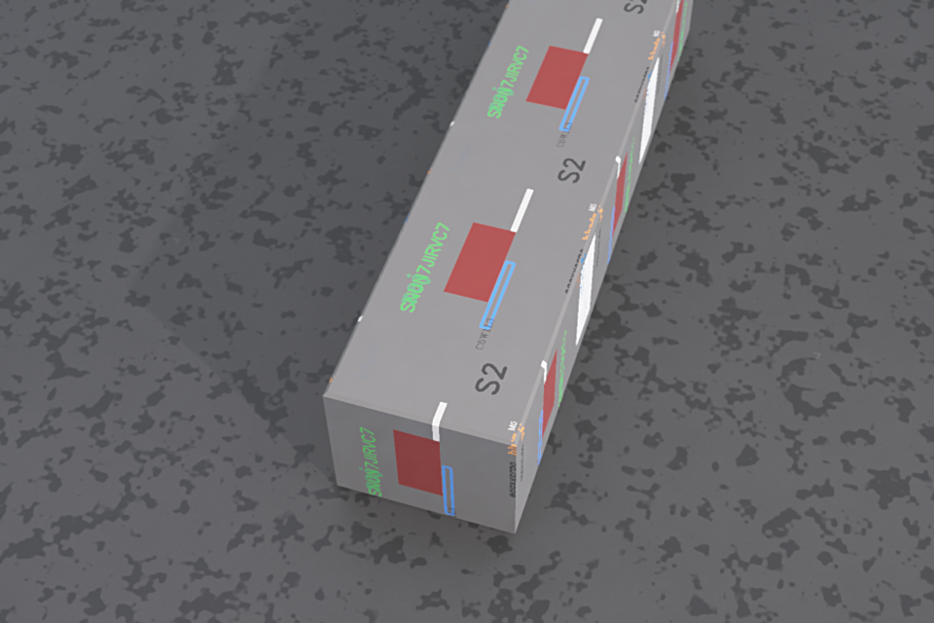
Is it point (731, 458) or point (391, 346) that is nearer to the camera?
point (391, 346)

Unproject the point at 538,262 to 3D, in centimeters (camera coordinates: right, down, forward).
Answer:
(1.7, -1.1, 33.4)

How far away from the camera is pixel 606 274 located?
0.381 m

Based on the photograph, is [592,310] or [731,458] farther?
[592,310]

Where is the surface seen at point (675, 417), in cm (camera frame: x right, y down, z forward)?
(5.1, 2.6, 35.3)

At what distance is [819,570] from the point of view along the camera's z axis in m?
0.326

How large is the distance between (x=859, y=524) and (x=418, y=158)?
0.159m

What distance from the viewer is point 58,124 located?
421mm

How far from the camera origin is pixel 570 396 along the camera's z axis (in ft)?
1.171

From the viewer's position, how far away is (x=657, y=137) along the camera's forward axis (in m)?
0.413

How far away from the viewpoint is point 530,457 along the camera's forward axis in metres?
0.327

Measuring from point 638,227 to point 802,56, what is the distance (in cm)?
8.7

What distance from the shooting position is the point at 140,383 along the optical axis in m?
0.362

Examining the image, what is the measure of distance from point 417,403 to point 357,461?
2.8cm

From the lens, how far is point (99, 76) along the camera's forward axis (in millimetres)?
433

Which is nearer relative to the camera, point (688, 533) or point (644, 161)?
point (688, 533)

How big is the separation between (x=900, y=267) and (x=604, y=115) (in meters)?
0.090
